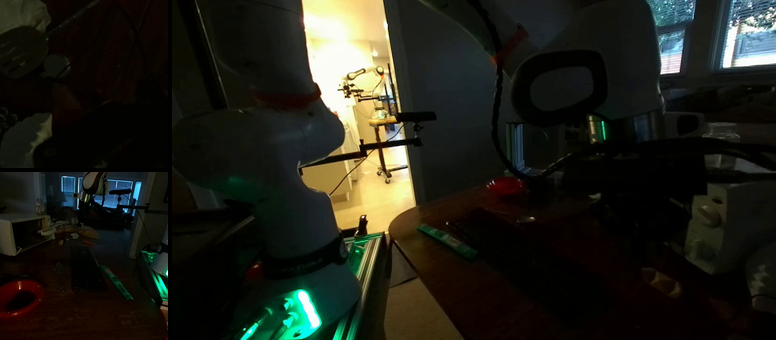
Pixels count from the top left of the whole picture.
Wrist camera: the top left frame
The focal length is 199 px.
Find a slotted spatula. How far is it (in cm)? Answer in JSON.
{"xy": [16, 52], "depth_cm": 31.1}
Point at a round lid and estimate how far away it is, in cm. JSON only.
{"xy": [56, 66], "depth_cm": 32.4}
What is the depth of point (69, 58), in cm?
32.3
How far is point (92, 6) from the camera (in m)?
0.282
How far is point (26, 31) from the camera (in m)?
0.304
